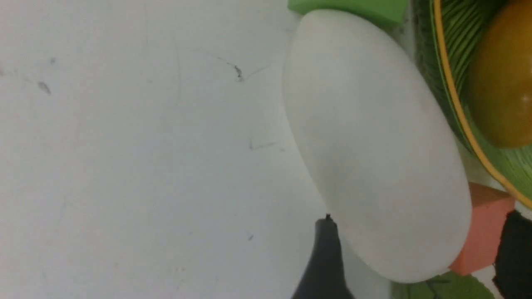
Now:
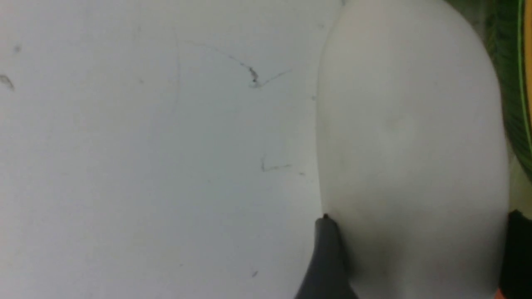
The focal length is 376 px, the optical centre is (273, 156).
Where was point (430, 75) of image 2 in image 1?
[371, 59]
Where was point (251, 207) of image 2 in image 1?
[244, 180]
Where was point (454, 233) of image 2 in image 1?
[400, 173]
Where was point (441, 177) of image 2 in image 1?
[387, 132]
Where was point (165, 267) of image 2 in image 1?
[178, 235]
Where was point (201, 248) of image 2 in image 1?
[206, 217]
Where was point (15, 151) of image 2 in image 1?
[53, 144]
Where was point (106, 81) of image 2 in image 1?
[123, 83]
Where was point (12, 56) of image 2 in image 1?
[48, 66]
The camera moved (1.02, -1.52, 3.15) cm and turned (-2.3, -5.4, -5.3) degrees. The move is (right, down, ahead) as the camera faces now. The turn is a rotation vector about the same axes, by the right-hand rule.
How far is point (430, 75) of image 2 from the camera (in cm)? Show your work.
Match in image 1: (371, 59)
Lens distortion: small
Corrected for the turn = (371, 59) rotated by (2.3, 5.4, 5.3) degrees = (421, 51)
Shift in y = 51 - 75 = -24 px
Pixels from centre = 51 - 156 = -105 px
Depth = (focal length * move down - pixels from centre * move ahead) / shift = (376 * (-1.52) - (-105) * 3.15) / (-24) = (-571.52 - (-330.75)) / (-24) = -240.77 / (-24) = 10.0 cm
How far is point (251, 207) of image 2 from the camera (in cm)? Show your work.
Match in image 1: (244, 180)
Lens distortion: small
Corrected for the turn = (244, 180) rotated by (2.3, 5.4, 5.3) degrees = (278, 164)
Shift in y = 164 - 207 = -43 px
Pixels from centre = 164 - 156 = 8 px
Depth = (focal length * move down - pixels from centre * move ahead) / shift = (376 * (-1.52) - 8 * 3.15) / (-43) = (-571.52 - 25.2) / (-43) = -596.72 / (-43) = 13.9 cm
